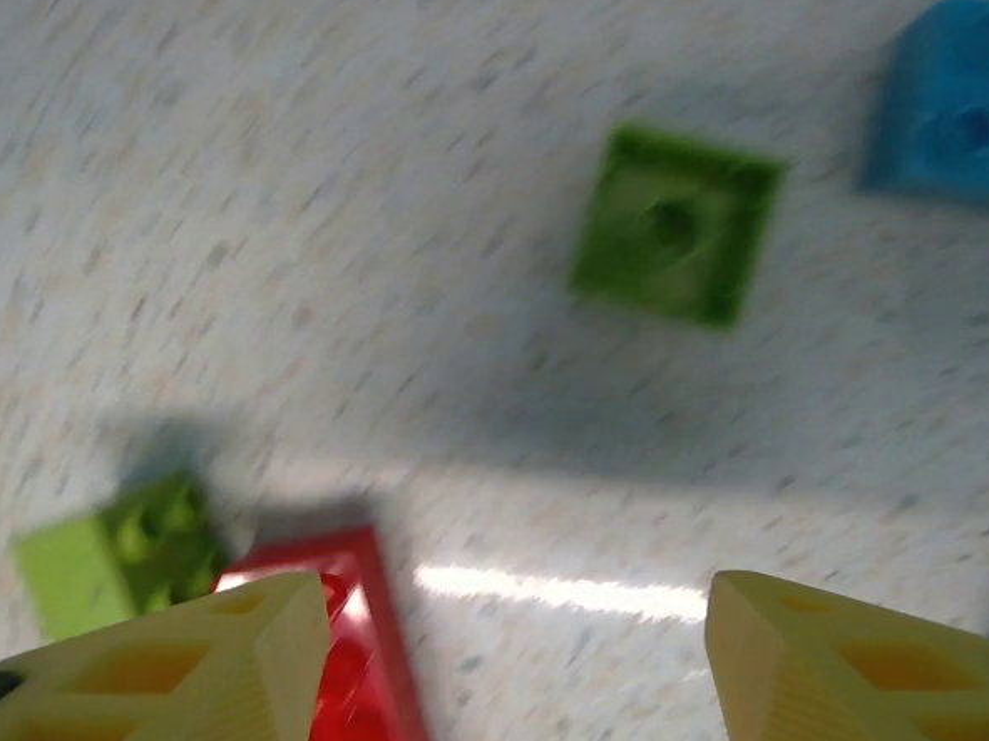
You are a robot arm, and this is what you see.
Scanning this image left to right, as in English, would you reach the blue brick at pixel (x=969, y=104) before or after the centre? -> after
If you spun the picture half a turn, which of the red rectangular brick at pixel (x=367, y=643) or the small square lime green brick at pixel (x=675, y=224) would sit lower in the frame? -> the small square lime green brick
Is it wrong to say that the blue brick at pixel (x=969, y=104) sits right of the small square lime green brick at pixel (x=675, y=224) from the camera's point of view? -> no
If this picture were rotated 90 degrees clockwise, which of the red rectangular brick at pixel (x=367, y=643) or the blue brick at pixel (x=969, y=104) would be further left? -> the red rectangular brick
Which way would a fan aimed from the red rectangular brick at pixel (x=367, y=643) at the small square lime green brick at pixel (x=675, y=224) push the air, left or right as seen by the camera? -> right
